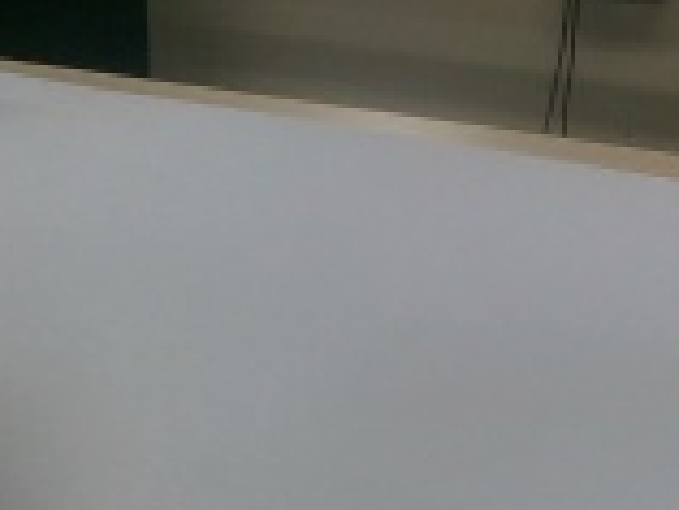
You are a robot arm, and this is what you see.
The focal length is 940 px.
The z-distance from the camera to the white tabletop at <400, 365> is 29.2 cm.
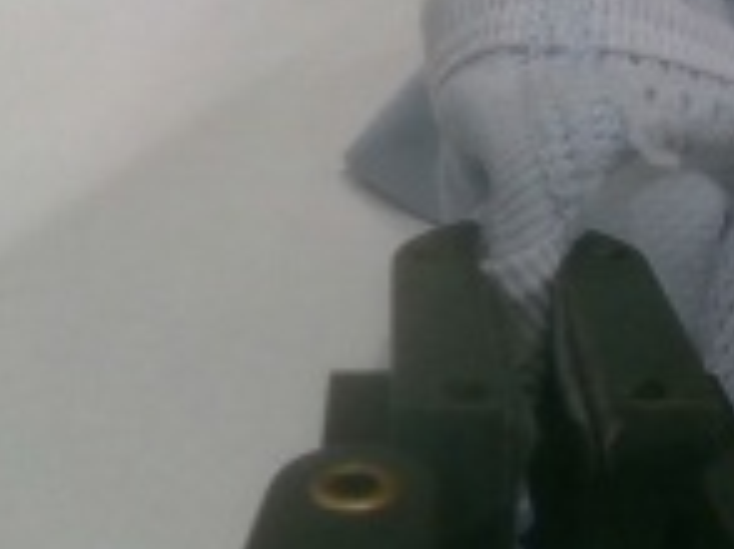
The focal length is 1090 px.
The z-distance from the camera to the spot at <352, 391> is 9.0 cm.
